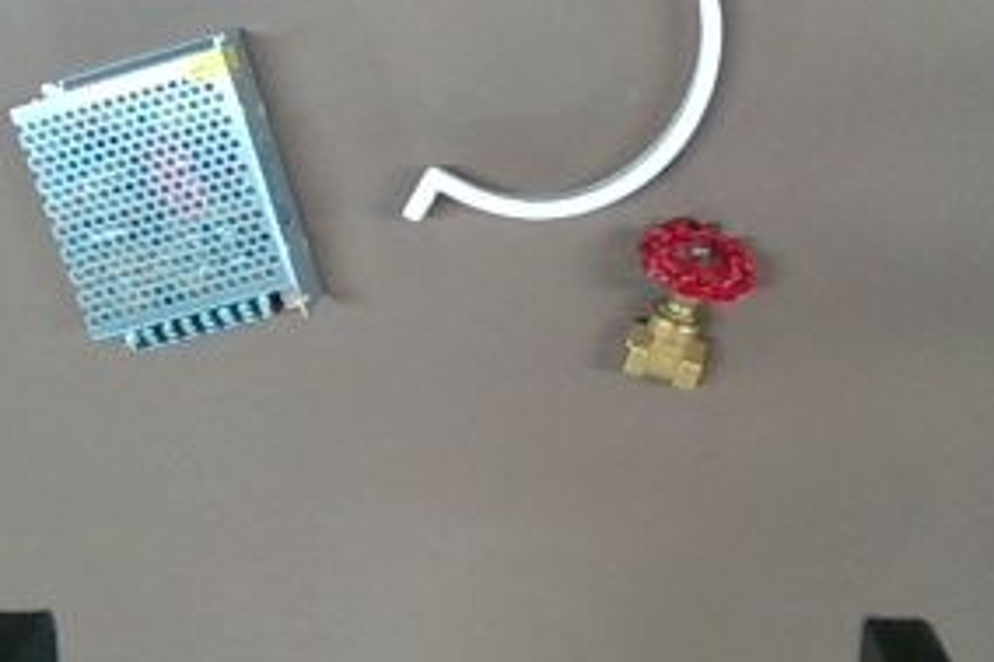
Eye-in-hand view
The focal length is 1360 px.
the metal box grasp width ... 0.108 m
